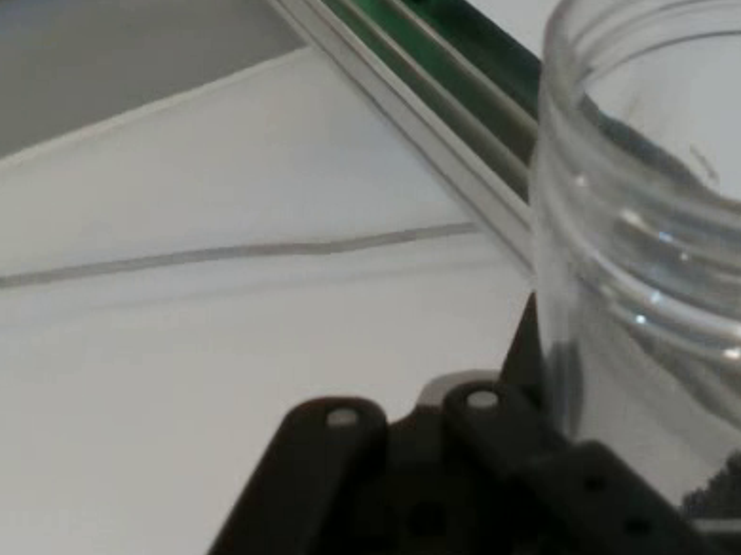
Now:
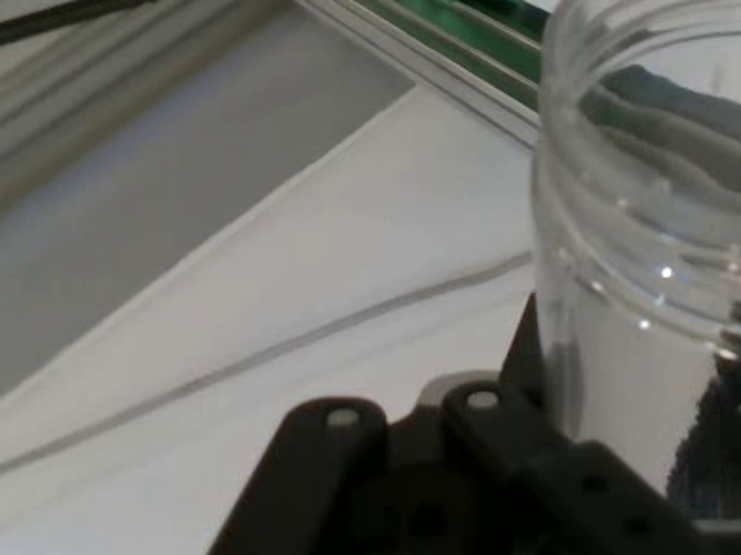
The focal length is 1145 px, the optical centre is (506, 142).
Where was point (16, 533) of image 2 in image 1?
out of view
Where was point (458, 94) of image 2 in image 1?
[348, 64]
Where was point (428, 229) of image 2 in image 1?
[282, 188]
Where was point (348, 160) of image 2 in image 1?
[217, 101]
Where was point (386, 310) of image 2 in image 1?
[218, 258]
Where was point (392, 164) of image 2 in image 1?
[261, 116]
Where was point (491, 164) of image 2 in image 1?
[362, 142]
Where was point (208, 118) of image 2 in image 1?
[80, 21]
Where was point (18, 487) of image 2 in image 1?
out of view
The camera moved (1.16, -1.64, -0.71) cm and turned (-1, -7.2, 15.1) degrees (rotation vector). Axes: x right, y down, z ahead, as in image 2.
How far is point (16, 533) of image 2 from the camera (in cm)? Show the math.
Match in image 1: out of view, so can't triangulate
Depth: about 73.4 cm
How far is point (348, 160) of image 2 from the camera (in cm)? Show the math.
Match in image 1: (217, 101)
Lens distortion: small
With the camera's turn undone = (217, 101) rotated by (1, 7.2, -15.1) degrees = (361, 139)
Shift in y = 139 - 160 = -21 px
Pixels from centre = 139 - 142 = -3 px
Depth = (focal length * move down - pixels from centre * move ahead) / shift = (1145 * (-1.64) - (-3) * (-0.71)) / (-21) = (-1877.8 - 2.13) / (-21) = -1879.93 / (-21) = 89.5 cm
